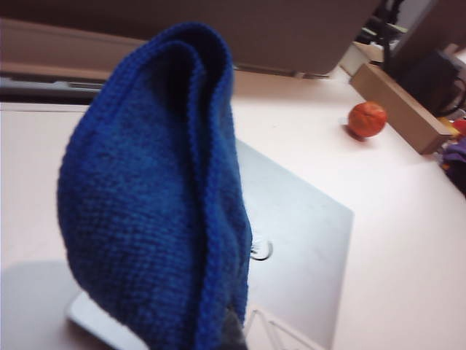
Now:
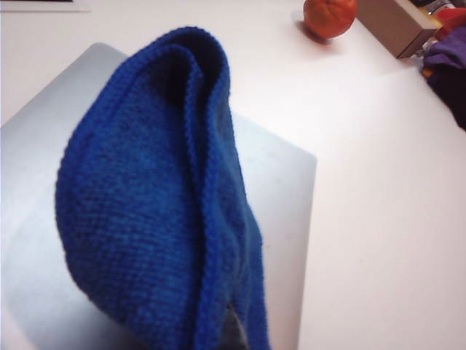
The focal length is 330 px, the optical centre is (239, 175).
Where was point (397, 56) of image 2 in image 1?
[421, 153]
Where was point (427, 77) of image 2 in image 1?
[446, 170]
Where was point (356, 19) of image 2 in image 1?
[387, 124]
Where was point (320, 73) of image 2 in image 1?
[359, 160]
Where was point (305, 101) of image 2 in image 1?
[348, 178]
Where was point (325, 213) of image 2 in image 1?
[362, 250]
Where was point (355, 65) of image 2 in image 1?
[386, 157]
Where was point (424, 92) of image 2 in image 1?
[444, 181]
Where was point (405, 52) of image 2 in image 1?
[427, 150]
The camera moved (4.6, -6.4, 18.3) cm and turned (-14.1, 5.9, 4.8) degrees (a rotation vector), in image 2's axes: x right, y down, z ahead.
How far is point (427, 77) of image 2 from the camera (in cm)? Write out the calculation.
Same point in image 1: (446, 170)
Lens distortion: small
Without the rotation = (446, 170) rotated by (14.1, -5.9, -4.8) degrees = (404, 74)
Parallax in x = 404 - 427 = -23 px
Pixels from centre = 404 - 239 = 165 px
Depth = (focal length * move right - pixels from centre * move ahead) / parallax = (330 * 4.6 - 165 * 18.3) / (-23) = (1518 - 3019.5) / (-23) = -1501.5 / (-23) = 65.3 cm
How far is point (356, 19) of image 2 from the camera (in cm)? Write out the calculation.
Same point in image 1: (387, 124)
Lens distortion: small
Without the rotation = (387, 124) rotated by (14.1, -5.9, -4.8) degrees = (349, 28)
Parallax in y = 28 - 19 = 9 px, too small to triangulate
Depth ≈ 67.7 cm
